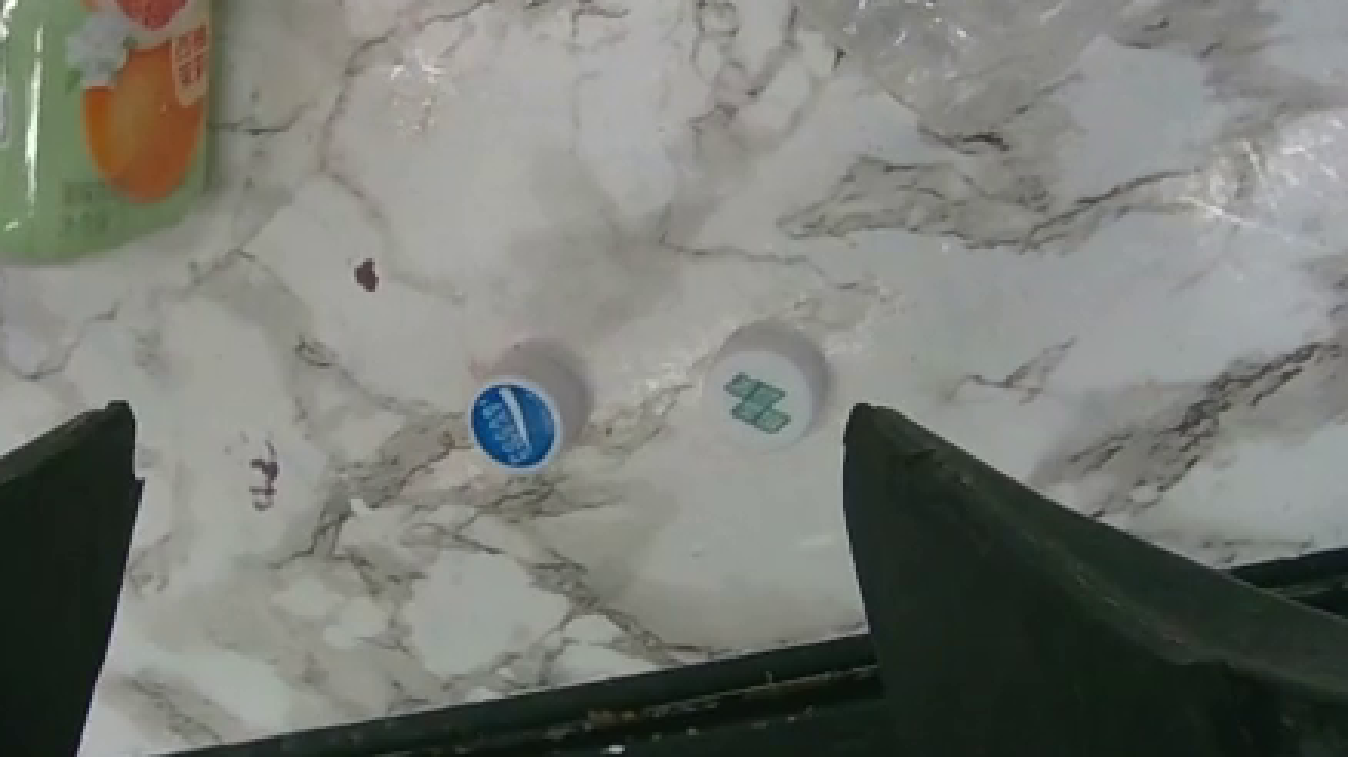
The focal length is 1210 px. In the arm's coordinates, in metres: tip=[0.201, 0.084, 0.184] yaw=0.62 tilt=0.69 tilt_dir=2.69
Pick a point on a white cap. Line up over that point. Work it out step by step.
White cap: pixel (764, 383)
Where the gripper would land: (765, 186)
Offset right in the picture ~ 0.004 m
Offset up in the picture ~ -0.048 m
Picture right, in the arm's axes = (cos(yaw), sin(yaw)) = (cos(0.62), sin(0.62)) = (0.814, 0.581)
Picture up, in the arm's axes = (-sin(yaw), cos(yaw)) = (-0.581, 0.814)
Move = offset right * picture right + offset up * picture up = 0.004 * (0.814, 0.581) + (-0.048) * (-0.581, 0.814) = (0.031, -0.037) m
Target = tip + move = (0.201, 0.084) + (0.031, -0.037) = (0.232, 0.047) m
Length of the move = sqrt(0.031**2 + (-0.037)**2) = 0.048 m
Lined up before moving (within 0.02 m)? 0.048 >= 0.02, so no
